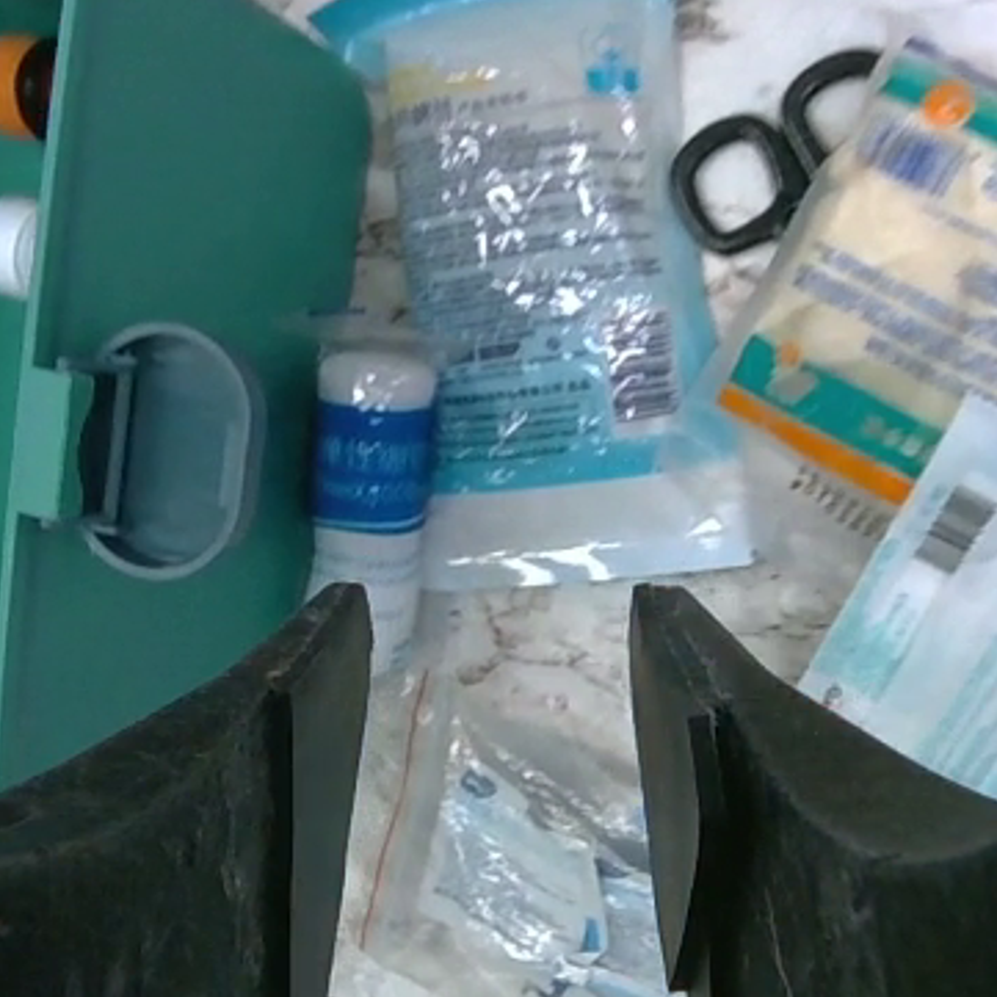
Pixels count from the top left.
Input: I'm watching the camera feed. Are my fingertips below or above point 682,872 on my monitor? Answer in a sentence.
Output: In the picture, the fingertips are above point 682,872.
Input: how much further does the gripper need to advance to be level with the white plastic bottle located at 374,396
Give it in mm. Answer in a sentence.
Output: The remaining forward travel before the fingers are even with the white plastic bottle located at 374,396 is 103 millimeters.
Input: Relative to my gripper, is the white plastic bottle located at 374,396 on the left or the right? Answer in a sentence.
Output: The white plastic bottle located at 374,396 is positioned to the gripper's left.
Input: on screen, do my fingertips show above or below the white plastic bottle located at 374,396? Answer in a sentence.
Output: In the camera image, the fingertips are below the white plastic bottle located at 374,396.
